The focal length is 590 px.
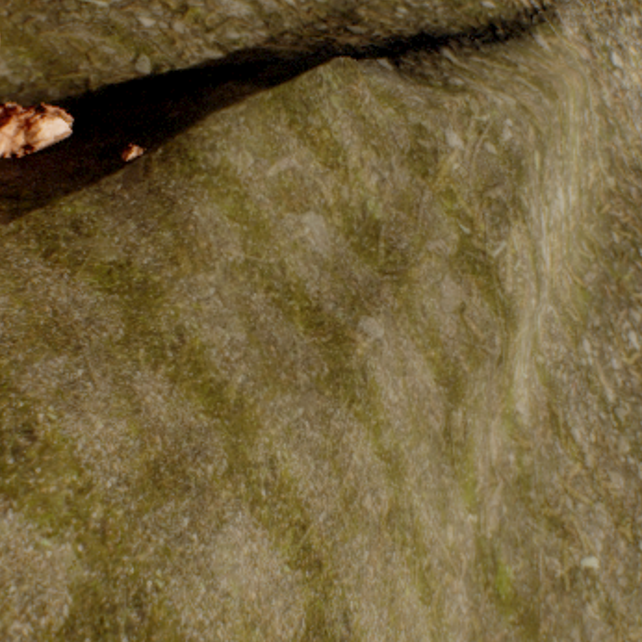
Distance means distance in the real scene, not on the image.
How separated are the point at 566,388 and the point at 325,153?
12611 mm

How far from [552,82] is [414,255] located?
13826 mm

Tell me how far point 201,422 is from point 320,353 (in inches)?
133

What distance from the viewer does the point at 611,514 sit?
20552 millimetres

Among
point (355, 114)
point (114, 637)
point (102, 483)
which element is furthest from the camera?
point (355, 114)

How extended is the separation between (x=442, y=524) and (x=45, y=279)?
35.0 feet

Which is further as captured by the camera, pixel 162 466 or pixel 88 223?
pixel 88 223

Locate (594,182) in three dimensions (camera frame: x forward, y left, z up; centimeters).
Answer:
(2940, -1330, 674)

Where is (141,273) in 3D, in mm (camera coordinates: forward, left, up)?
(11525, 3526, 922)

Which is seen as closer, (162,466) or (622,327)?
(162,466)

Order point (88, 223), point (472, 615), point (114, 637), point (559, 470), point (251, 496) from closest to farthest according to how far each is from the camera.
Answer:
point (114, 637) → point (251, 496) → point (88, 223) → point (472, 615) → point (559, 470)

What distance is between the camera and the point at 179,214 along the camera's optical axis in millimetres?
12502

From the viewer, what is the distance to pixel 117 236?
11766 mm

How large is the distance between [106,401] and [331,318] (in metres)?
5.61

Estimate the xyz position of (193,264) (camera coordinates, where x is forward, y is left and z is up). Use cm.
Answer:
(1214, 264, 116)

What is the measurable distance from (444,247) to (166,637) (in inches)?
477

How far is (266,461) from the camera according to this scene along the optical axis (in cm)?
1104

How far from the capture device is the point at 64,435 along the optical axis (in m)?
9.06

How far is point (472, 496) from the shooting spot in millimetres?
16079

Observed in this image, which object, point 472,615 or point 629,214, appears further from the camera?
point 629,214

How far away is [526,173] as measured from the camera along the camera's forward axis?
797 inches

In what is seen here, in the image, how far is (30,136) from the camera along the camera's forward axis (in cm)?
1340

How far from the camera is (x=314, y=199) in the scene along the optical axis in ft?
48.6
